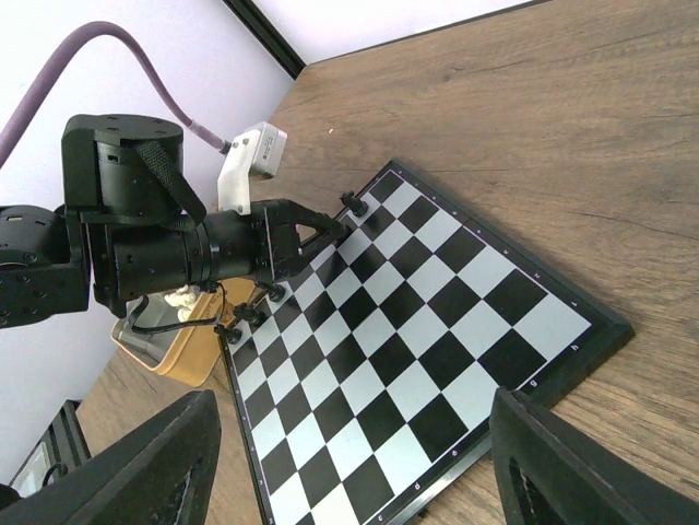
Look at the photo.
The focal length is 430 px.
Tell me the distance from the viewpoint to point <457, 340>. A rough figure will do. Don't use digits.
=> Twelve inches
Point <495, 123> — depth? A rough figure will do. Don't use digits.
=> Sixteen inches
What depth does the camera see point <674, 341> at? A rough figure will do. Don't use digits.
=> Nine inches
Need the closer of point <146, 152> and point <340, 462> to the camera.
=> Point <146, 152>
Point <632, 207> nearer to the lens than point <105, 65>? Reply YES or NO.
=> YES
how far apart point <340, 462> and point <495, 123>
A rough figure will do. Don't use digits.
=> Thirteen inches
